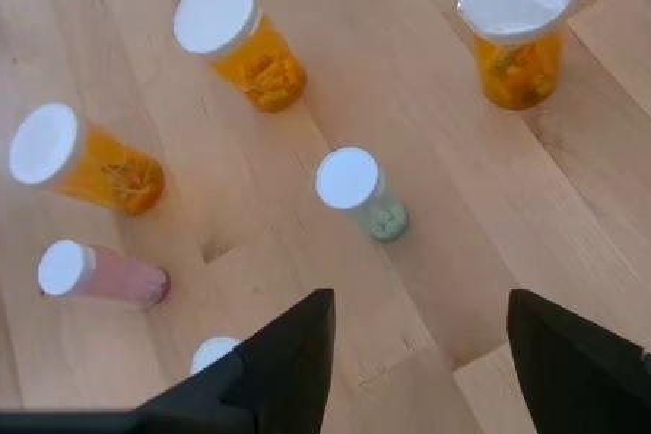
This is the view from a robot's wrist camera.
lateral offset of the bottle located at (353, 192) from the gripper fingers? -> left 20 mm
By how much, and which way, is the round white cap located at (48, 139) off to the side of the gripper? -> left 177 mm
What advance is still needed to bring the fingertips level with the round white cap located at (48, 139)? -> approximately 139 mm
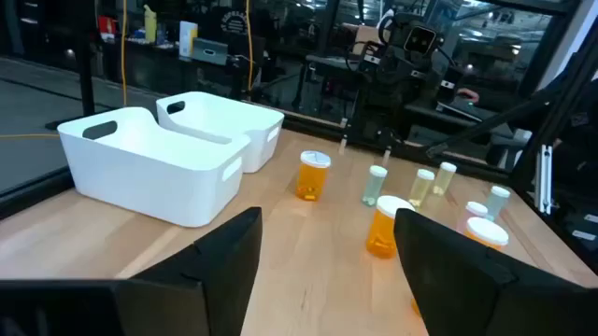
lateral offset of the white bin located at (163, 173) from the gripper fingers? -> left 160 mm
By how much, and which way, is the orange bottle located at (380, 245) off to the side of the gripper? -> right 86 mm
What advance is still needed to bring the fingertips level with the orange bottle located at (380, 245)? -> approximately 221 mm
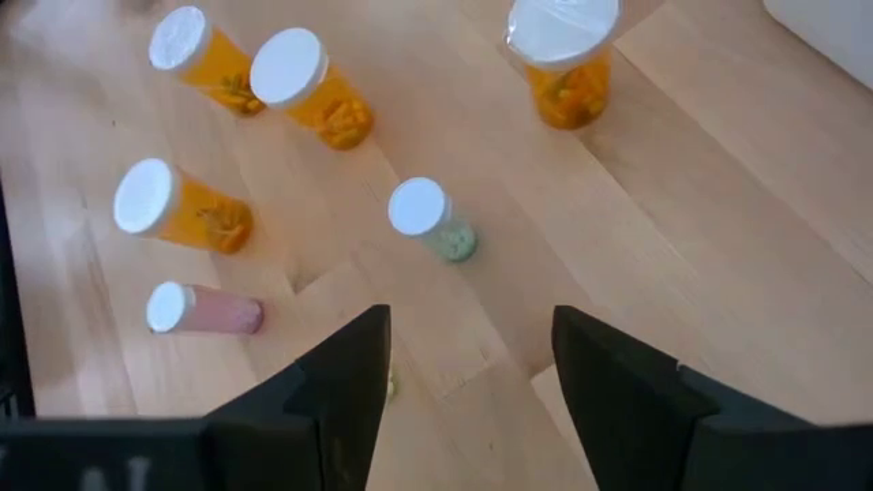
lateral offset of the white cap located at (289, 66) from the gripper fingers? -> left 87 mm
By how much, and which way, is the pale greenish bottle off to the side of the gripper? -> left 15 mm
What advance is still needed to bring the fingertips level with the white cap located at (289, 66)? -> approximately 152 mm
